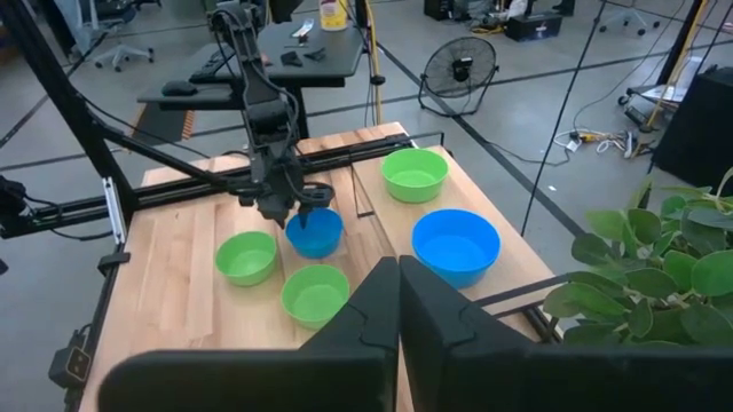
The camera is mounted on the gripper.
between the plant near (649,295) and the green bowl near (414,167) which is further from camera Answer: The green bowl
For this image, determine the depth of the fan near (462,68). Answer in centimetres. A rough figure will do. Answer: 283cm
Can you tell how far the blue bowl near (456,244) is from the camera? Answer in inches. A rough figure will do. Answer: 22in
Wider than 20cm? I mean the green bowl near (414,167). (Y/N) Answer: N
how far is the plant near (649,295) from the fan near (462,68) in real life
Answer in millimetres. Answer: 2892mm
